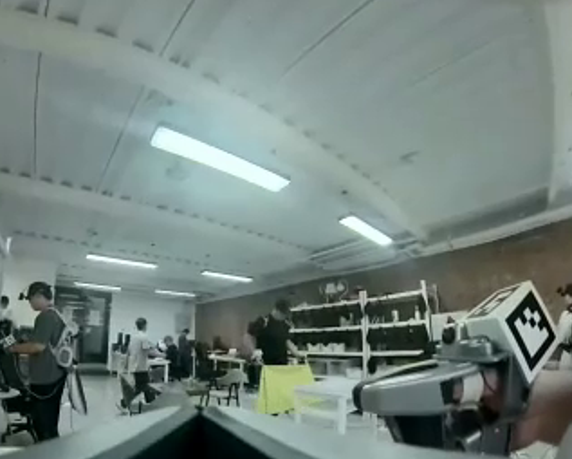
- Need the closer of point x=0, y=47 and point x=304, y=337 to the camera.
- Point x=0, y=47
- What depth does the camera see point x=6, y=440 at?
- 4.0 ft
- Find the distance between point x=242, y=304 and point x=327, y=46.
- 15.4 ft
